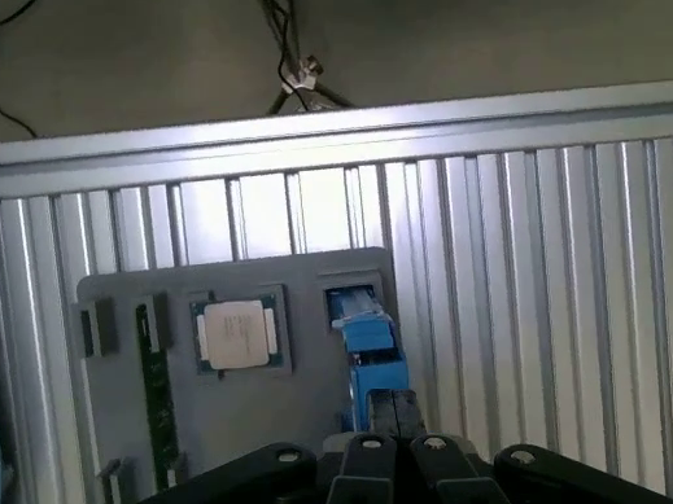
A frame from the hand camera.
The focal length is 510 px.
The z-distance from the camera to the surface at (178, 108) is 116.8 cm.
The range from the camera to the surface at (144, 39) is 116.2 cm.
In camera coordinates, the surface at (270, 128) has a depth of 33.6 cm.
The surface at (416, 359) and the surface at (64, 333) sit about 23.5 cm from each other.
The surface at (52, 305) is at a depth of 34.4 cm.
